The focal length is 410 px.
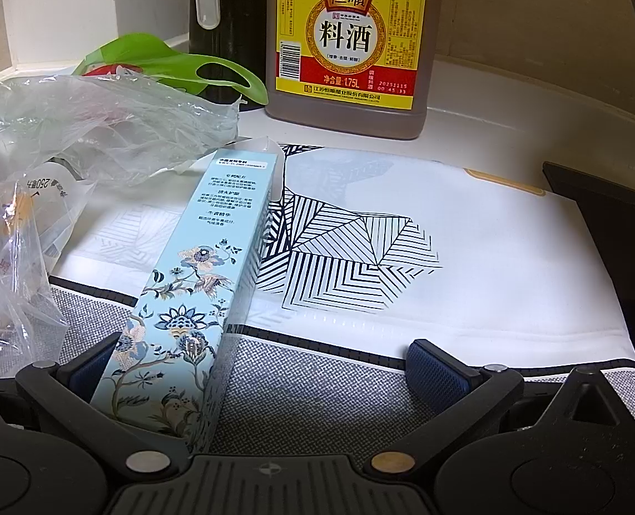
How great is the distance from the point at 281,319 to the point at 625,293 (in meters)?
0.198

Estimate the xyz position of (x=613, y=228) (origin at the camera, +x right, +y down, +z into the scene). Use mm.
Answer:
(219, -19, 249)

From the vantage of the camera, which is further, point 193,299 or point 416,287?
point 416,287

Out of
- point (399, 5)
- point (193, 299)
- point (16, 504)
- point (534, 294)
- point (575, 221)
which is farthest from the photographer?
point (399, 5)

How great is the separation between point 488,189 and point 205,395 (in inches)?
7.87

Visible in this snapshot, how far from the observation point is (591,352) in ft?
0.476

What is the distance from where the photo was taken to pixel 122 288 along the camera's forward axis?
16.5 centimetres

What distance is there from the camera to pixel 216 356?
0.093 meters

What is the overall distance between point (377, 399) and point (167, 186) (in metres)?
0.150

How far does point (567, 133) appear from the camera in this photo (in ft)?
1.195

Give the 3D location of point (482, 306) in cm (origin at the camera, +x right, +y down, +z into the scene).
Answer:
(7.0, 2.1, 16.5)

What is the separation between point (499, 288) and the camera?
17.2cm

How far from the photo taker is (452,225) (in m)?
0.203

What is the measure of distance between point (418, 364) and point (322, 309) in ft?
0.161

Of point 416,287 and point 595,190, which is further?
point 595,190

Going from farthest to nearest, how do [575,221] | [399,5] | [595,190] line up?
[595,190]
[399,5]
[575,221]

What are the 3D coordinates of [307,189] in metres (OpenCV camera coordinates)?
(-0.005, -0.036, 0.222)

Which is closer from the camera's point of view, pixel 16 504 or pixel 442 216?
pixel 16 504

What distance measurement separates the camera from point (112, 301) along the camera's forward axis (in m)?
0.159

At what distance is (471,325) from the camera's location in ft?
0.517

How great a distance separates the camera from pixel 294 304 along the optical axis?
0.541 feet

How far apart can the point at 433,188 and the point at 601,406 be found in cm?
16.9

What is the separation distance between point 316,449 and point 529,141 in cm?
36.3
